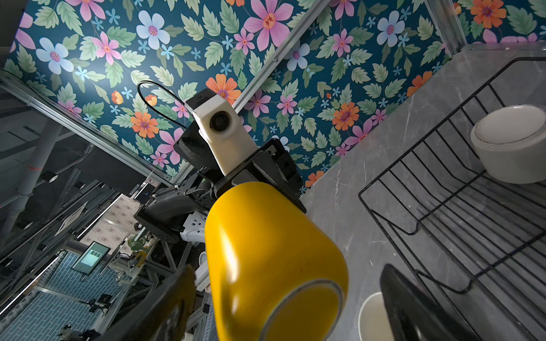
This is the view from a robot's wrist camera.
what's the real distance the yellow mug near x=266, y=250 to the spot at pixel x=351, y=114
(in inches)
=> 26.9
Please give distance of the spot at pixel x=281, y=76 from the spot at pixel x=74, y=78. (in inches)
=> 25.9
Need depth of the yellow mug near x=266, y=250 from the camera. (in inches)
=> 3.8
